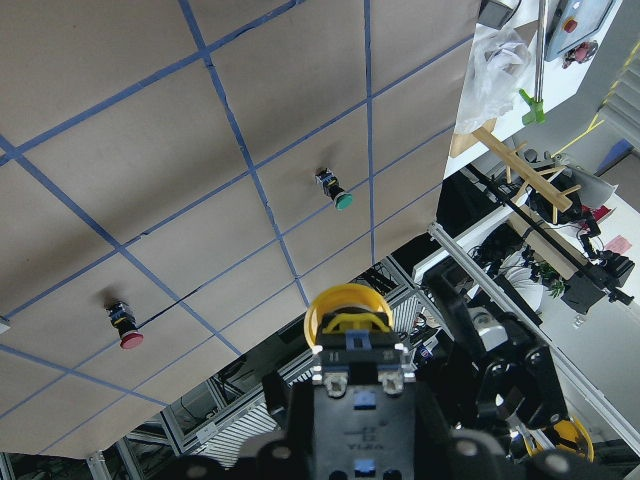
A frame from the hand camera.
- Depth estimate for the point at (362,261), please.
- 1.361 meters
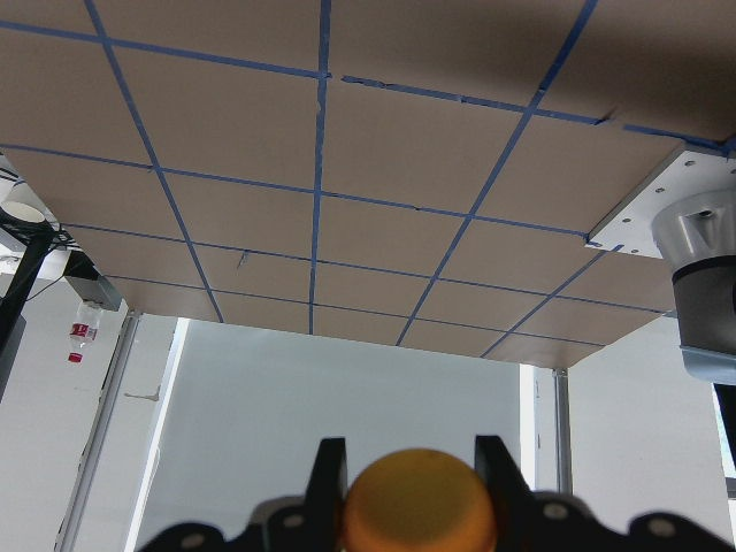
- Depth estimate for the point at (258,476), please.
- 1.832 meters
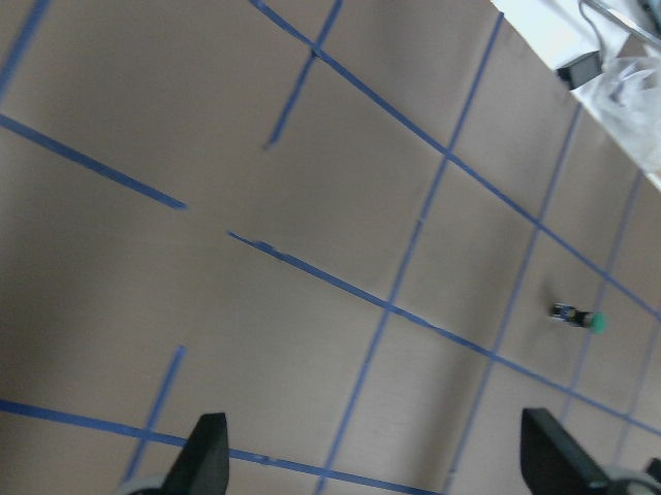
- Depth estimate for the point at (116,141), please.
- 0.474 meters
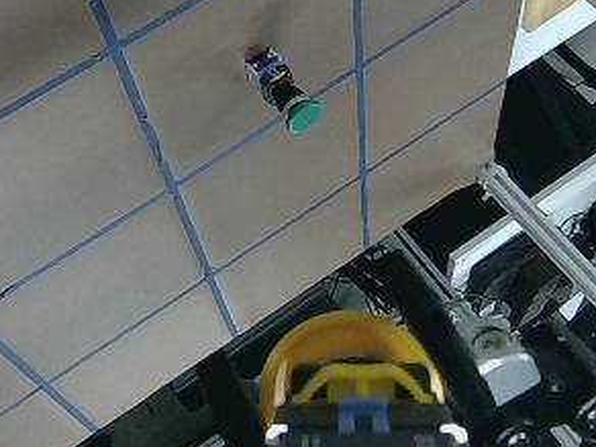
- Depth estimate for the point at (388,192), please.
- 1.324 meters
